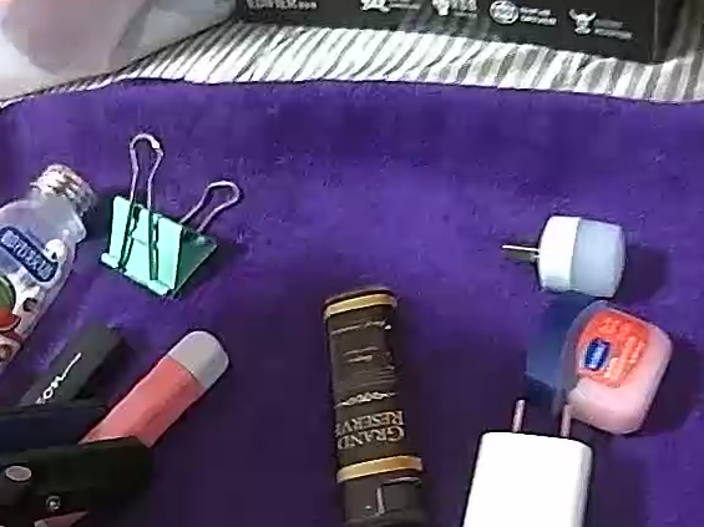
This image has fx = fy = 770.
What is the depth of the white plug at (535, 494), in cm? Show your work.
True span ≈ 2.7 cm
Opposite edges: (473, 481), (585, 506)
Span in pixels = √((585 − 473)² + (506 − 481)²) = 115 px
Distance = focal length × true span / span in pixels = 770 × 2.7 / 115 = 18.1 cm
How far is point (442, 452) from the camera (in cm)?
21.1
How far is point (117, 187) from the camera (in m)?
0.288
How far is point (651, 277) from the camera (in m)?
0.230
